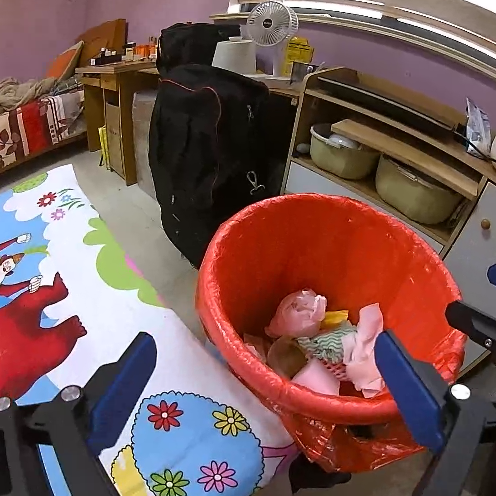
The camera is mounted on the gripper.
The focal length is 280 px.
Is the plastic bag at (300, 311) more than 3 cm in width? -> yes
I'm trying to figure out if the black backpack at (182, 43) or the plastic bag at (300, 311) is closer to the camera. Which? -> plastic bag
